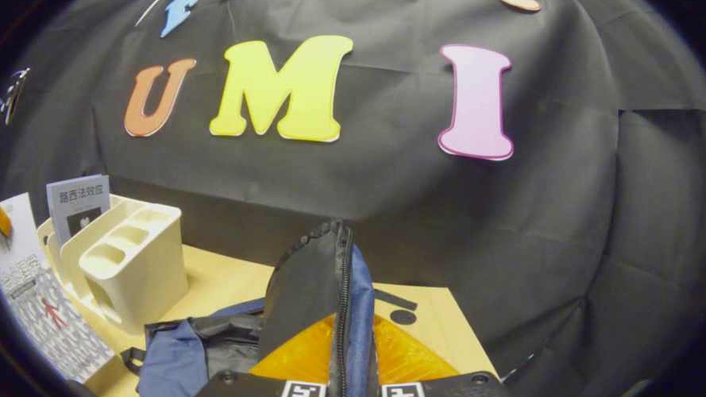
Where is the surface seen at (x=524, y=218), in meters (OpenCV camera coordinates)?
(0.394, 0.043, 0.507)

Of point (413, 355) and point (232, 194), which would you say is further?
point (232, 194)

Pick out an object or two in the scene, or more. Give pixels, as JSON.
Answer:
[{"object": "carried book", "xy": [50, 309]}]

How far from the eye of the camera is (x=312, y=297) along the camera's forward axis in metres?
0.151

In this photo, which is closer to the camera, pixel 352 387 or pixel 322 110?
pixel 352 387

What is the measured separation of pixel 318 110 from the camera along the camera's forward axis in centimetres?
55.7

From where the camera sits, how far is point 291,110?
1.855 feet

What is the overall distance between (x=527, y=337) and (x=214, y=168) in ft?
3.352

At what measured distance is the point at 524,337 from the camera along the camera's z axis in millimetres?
523

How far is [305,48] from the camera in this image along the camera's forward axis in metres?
0.545

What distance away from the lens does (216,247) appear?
640mm

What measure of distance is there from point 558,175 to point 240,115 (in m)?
0.784

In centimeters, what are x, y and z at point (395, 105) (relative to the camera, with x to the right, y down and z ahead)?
(9.1, -22.7, 52.6)

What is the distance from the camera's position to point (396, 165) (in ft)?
1.760

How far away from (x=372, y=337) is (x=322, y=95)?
56.6 centimetres

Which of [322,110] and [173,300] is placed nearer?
[173,300]

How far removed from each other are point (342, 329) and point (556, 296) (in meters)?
0.698

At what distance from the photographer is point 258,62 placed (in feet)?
1.858
